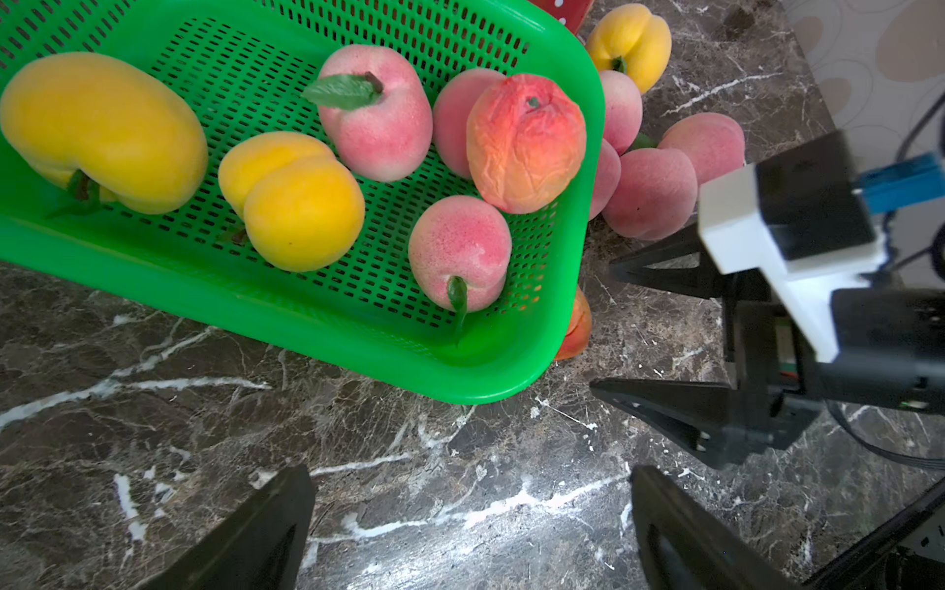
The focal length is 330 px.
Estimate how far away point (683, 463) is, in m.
0.311
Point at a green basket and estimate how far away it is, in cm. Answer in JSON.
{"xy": [237, 54], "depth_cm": 26.8}
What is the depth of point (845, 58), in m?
0.531
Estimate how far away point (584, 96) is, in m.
0.243
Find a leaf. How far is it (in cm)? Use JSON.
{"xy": [346, 91], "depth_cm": 20.5}
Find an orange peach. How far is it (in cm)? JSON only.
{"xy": [526, 133], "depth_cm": 18.9}
